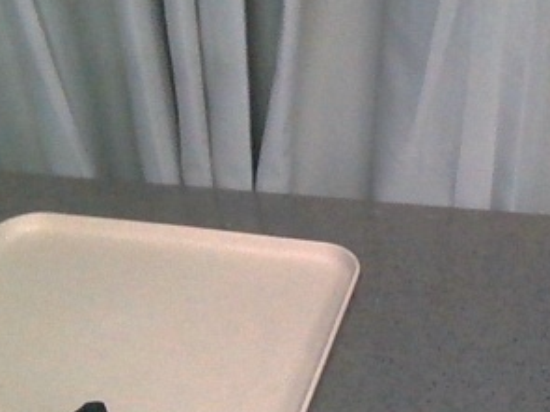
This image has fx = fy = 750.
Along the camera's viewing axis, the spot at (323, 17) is 60.9 cm out.
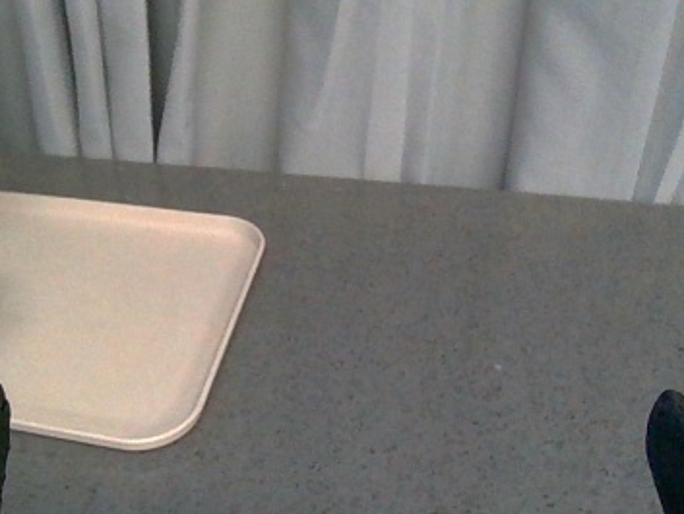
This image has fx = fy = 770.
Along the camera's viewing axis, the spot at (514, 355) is 47.9 cm out.
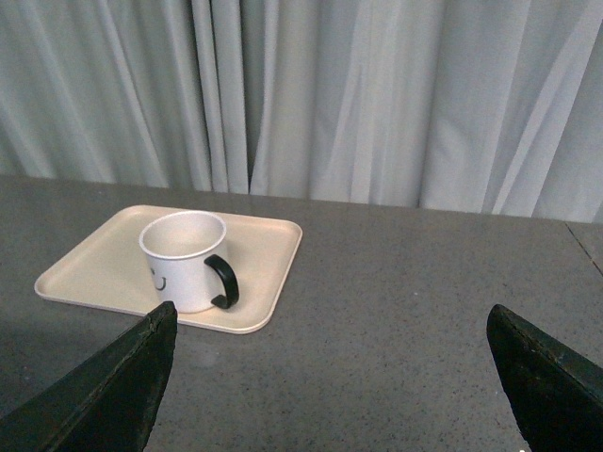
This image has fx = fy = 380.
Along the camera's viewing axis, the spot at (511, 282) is 47.1 cm out.
